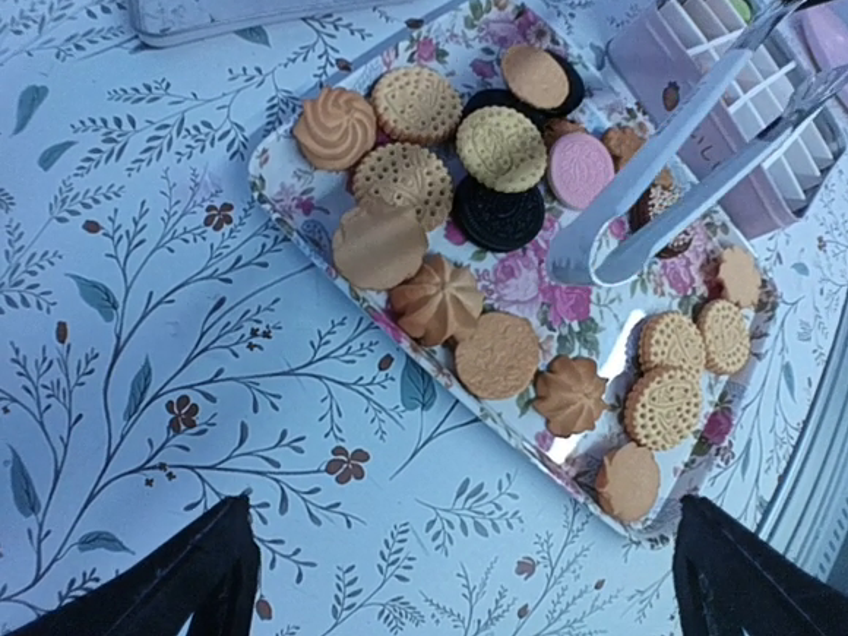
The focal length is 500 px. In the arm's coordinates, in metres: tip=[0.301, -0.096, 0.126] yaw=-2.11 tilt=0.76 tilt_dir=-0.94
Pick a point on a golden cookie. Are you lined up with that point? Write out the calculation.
Golden cookie: at (502, 151)
Where the gripper would land if it went straight down: (367, 462)
Gap right in the picture ≈ 0.057 m
Gap up in the picture ≈ 0.147 m
Picture right, in the arm's axes = (cos(yaw), sin(yaw)) = (cos(-2.11), sin(-2.11)) = (-0.513, -0.858)
Picture up, in the arm's axes = (-sin(yaw), cos(yaw)) = (0.858, -0.513)
Move = gap right · picture right + gap up · picture up = 0.057 · (-0.513, -0.858) + 0.147 · (0.858, -0.513) = (0.097, -0.124) m
New position = tip + move = (0.301, -0.096) + (0.097, -0.124) = (0.398, -0.220) m
Distance to move = √(0.097² + (-0.124)²) = 0.157 m
Lined up (within 0.02 m)? 0.157 ≥ 0.02, so no
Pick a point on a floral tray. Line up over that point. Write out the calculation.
Floral tray: at (595, 322)
Where the gripper would land if it went straight down: (367, 462)
Gap right in the picture ≈ 0.119 m
Gap up in the picture ≈ 0.069 m
Picture right, in the arm's axes = (cos(yaw), sin(yaw)) = (cos(-2.11), sin(-2.11)) = (-0.513, -0.858)
Picture up, in the arm's axes = (-sin(yaw), cos(yaw)) = (0.858, -0.513)
Move = gap right · picture right + gap up · picture up = 0.119 · (-0.513, -0.858) + 0.069 · (0.858, -0.513) = (-0.002, -0.137) m
New position = tip + move = (0.301, -0.096) + (-0.002, -0.137) = (0.299, -0.233) m
Distance to move = √((-0.002)² + (-0.137)²) = 0.137 m
Lined up before moving (within 0.02 m)? 0.137 ≥ 0.02, so no
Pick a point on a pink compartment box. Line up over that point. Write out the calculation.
Pink compartment box: at (661, 53)
Where the gripper would land if it went straight down: (367, 462)
Gap right in the picture ≈ 0.169 m
Gap up in the picture ≈ 0.241 m
Picture right, in the arm's axes = (cos(yaw), sin(yaw)) = (cos(-2.11), sin(-2.11)) = (-0.513, -0.858)
Picture up, in the arm's axes = (-sin(yaw), cos(yaw)) = (0.858, -0.513)
Move = gap right · picture right + gap up · picture up = 0.169 · (-0.513, -0.858) + 0.241 · (0.858, -0.513) = (0.120, -0.269) m
New position = tip + move = (0.301, -0.096) + (0.120, -0.269) = (0.421, -0.365) m
Distance to move = √(0.120² + (-0.269)²) = 0.295 m
Lined up before moving (within 0.02 m)? 0.295 ≥ 0.02, so no
